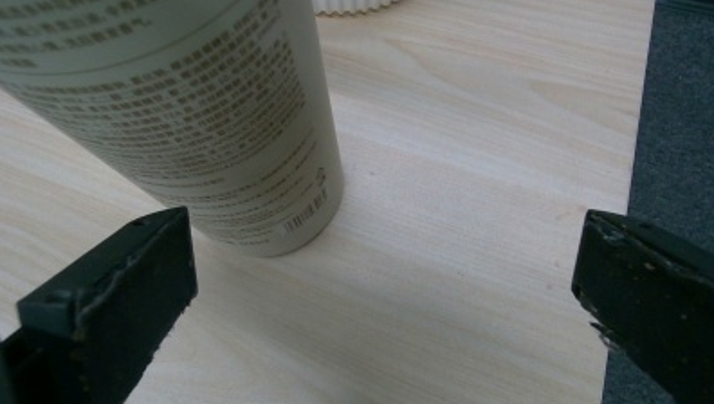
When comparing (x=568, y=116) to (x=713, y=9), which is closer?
(x=568, y=116)

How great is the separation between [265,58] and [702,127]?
4.170 feet

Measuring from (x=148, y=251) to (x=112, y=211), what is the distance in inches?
6.22

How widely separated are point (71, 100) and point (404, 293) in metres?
0.14

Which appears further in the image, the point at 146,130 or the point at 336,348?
the point at 336,348

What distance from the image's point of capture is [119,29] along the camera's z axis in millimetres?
62

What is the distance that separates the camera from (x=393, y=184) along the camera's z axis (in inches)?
7.87

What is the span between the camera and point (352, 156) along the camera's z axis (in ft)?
0.68

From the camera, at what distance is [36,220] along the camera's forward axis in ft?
0.66

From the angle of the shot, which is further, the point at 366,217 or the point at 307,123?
the point at 366,217

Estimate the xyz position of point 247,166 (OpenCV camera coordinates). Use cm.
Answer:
(-3.1, -1.0, 11.1)

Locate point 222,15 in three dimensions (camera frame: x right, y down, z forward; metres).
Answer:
(-0.025, -0.034, 0.071)

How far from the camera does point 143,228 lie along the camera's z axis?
0.08 m

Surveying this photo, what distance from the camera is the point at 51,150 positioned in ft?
0.71

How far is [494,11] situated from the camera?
0.24m

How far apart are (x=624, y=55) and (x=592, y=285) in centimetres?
20.1

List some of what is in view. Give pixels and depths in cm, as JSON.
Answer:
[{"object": "bottle", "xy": [192, 96], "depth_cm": 8.1}]

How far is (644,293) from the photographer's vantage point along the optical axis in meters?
0.07
